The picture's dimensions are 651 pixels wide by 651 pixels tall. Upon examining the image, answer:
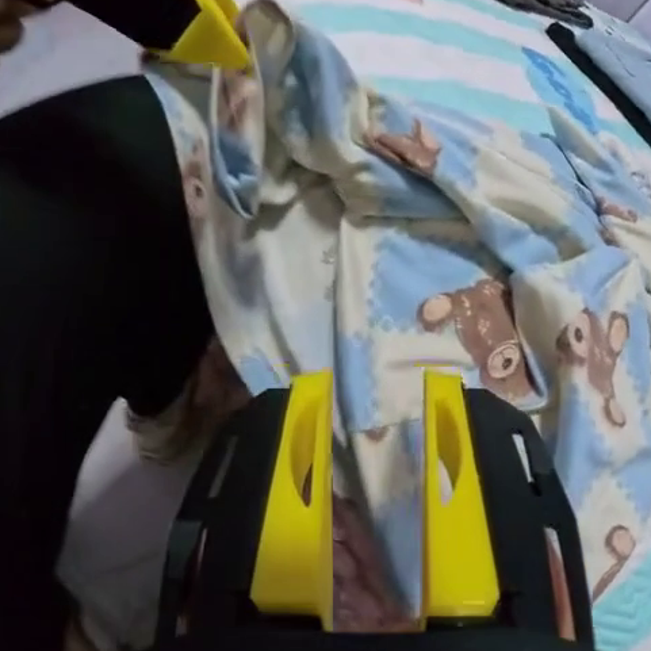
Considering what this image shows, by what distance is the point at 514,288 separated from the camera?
0.700ft

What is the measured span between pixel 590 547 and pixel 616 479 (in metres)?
0.04

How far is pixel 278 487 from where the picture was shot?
0.08 m

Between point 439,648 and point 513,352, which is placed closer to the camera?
point 439,648

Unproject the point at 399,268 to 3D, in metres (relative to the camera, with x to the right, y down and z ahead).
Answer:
(0.042, -0.033, 0.217)

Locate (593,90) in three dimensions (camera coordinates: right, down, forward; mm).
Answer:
(392, -383, 442)

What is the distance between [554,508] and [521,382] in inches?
5.89

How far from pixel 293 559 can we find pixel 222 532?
0.02 metres

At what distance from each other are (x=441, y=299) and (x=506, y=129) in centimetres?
18.7

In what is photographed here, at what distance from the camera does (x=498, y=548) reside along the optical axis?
0.06 metres

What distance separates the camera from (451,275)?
219 millimetres

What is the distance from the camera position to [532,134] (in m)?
0.29

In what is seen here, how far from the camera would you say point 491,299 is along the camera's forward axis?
215 mm

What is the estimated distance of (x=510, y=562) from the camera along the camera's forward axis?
5.5 centimetres

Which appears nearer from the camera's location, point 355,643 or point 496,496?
point 355,643

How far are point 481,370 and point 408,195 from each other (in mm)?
110

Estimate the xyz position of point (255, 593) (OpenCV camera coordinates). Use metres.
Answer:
(-0.014, 0.046, 0.056)

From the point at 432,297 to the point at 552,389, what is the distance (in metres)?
0.09

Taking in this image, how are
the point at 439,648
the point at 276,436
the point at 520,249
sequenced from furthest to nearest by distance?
the point at 520,249, the point at 276,436, the point at 439,648

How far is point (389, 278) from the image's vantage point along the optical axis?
21.5cm

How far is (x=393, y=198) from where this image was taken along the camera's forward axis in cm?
21.9

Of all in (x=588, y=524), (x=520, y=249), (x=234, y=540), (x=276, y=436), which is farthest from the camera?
(x=520, y=249)

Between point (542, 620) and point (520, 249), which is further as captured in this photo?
point (520, 249)
